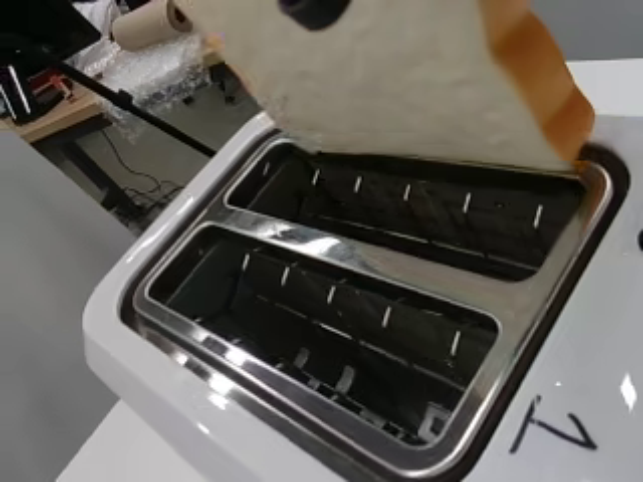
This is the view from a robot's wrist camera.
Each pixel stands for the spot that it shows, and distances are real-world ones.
Please determine how far apart the point at x=348, y=464 and the point at x=499, y=292 are. Answer in a sentence.
The distance of the point at x=348, y=464 from the point at x=499, y=292 is about 5.6 cm.
What is the depth value of the point at x=348, y=464? Answer in a sentence.
The image puts the point at x=348, y=464 at a depth of 14.1 cm.
Length of the straight line joining the point at x=511, y=454 and the point at x=537, y=424? Answer in a sentence.
The point at x=537, y=424 lies at a distance from the point at x=511, y=454 of about 0.8 cm.
Tell me how much more distant the point at x=599, y=169 is than the point at x=537, y=424. Answer in a sentence.
Relative to the camera, the point at x=599, y=169 is deeper than the point at x=537, y=424 by 3.6 cm.
Say how far the point at x=599, y=169 is from the point at x=384, y=442. Answer in a sentence.
The straight-line distance between the point at x=599, y=169 and the point at x=384, y=442 is 9.0 cm.
